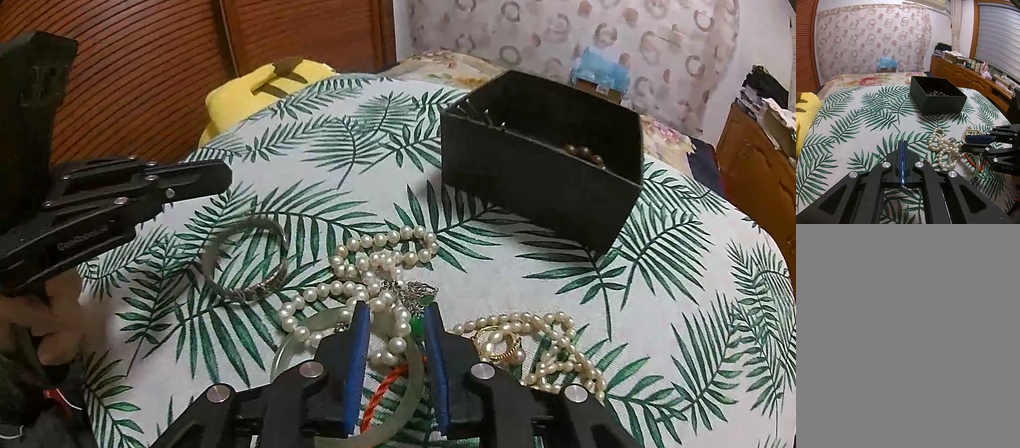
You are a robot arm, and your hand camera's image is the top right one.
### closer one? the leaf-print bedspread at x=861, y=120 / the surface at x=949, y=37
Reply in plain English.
The leaf-print bedspread at x=861, y=120 is in front.

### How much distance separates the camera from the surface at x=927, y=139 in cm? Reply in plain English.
Its depth is about 20 centimeters.

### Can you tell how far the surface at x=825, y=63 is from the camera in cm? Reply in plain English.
About 144 centimeters from the camera.

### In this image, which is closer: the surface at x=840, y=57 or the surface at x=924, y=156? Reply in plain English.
The surface at x=924, y=156 sits closer.

